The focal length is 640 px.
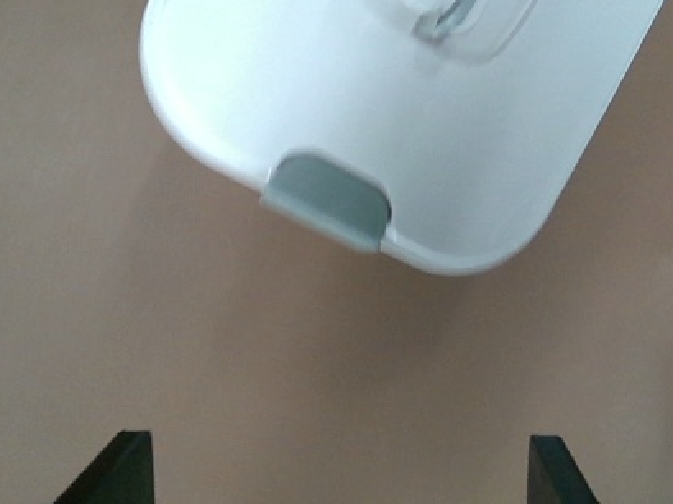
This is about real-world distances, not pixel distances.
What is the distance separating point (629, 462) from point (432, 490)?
19.2cm

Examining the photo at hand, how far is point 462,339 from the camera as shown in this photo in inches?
20.34

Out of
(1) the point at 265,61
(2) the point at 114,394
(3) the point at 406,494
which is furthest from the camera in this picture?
(3) the point at 406,494

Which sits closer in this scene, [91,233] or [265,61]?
[265,61]

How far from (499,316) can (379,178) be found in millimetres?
243

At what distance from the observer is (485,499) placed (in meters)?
0.56

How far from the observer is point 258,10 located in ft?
0.97

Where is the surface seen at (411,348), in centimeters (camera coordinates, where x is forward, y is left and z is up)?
(51.0, -6.0, -7.6)

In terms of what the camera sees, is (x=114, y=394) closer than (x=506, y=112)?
No

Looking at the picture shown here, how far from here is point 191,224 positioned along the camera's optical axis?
0.45 meters

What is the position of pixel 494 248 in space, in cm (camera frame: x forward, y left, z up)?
(34.6, -8.7, 0.2)

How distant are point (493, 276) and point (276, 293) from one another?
0.17 metres

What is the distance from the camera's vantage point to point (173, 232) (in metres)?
0.45

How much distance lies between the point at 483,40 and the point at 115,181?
259mm

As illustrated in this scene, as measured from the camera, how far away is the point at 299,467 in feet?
1.69

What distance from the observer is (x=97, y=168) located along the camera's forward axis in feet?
1.42

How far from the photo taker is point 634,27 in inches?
13.85

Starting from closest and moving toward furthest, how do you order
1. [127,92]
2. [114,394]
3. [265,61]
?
[265,61] < [127,92] < [114,394]

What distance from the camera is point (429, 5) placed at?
31.9cm

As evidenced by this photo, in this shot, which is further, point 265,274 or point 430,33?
point 265,274

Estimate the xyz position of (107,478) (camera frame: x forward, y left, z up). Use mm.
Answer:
(134, 46, -45)

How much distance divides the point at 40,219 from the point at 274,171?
20.6cm

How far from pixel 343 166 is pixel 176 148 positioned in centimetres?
16.8
